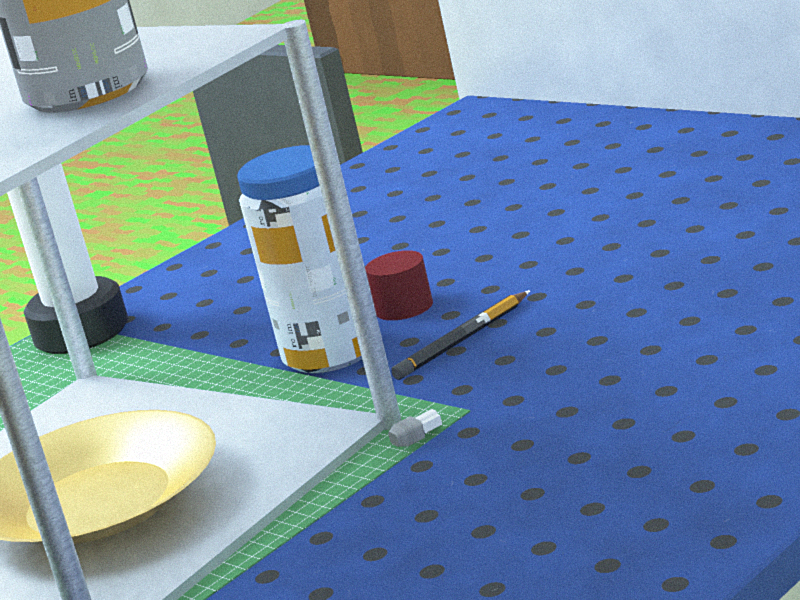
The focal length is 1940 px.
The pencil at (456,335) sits 1.37 metres from the camera.
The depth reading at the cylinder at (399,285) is 1.42 metres.
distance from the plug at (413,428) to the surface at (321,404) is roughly 0.11 metres
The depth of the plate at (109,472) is 1.28 metres.
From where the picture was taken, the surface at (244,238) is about 1.67 metres away.
